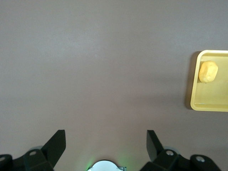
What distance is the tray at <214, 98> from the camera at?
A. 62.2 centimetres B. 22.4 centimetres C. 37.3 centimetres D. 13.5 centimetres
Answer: A
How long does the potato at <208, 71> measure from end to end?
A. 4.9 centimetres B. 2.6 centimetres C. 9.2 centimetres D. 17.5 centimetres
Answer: C
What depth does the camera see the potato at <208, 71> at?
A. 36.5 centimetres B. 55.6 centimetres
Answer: B
